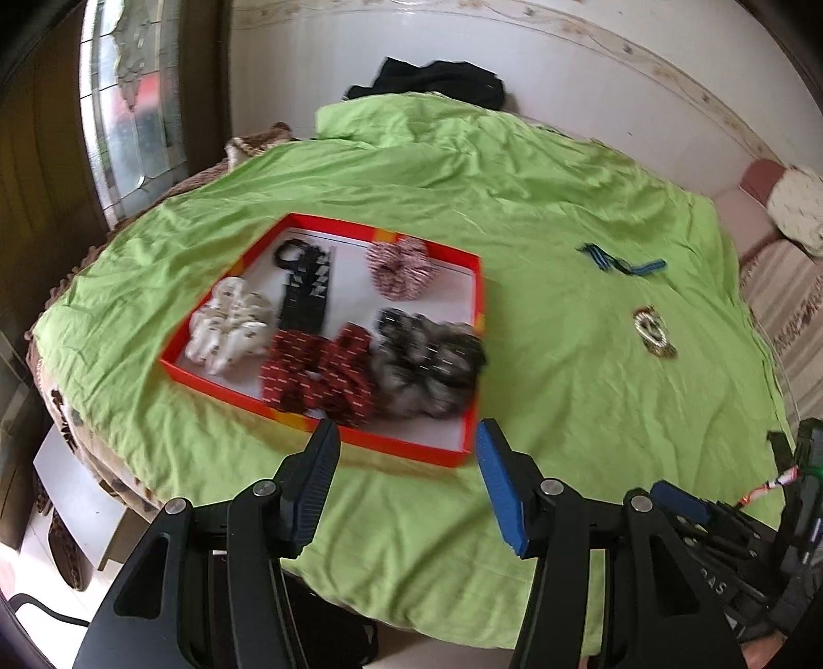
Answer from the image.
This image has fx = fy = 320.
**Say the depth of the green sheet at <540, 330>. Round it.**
Roughly 35 centimetres.

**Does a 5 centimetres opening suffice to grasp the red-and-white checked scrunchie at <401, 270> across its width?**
Nope.

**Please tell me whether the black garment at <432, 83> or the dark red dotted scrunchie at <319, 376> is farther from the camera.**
The more distant is the black garment.

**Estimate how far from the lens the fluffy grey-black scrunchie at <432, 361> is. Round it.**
It's about 23 centimetres away.

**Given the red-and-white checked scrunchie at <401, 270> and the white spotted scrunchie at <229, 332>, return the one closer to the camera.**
The white spotted scrunchie is closer.

